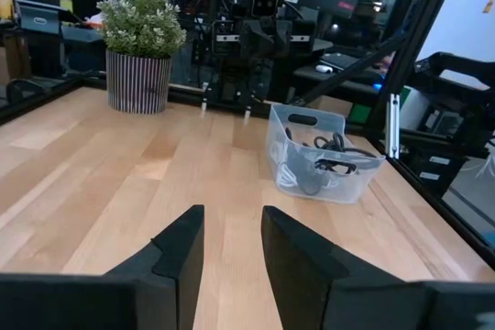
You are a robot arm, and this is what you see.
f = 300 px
Q1. The bin at x=323, y=170: how far in front of the fingers, along the direction the hand points? I need it in m.
A1. 0.285 m

Q2. Q: lateral offset of the bin at x=323, y=170 from the end effector's fingertips. I need it in m.
A2. right: 0.149 m

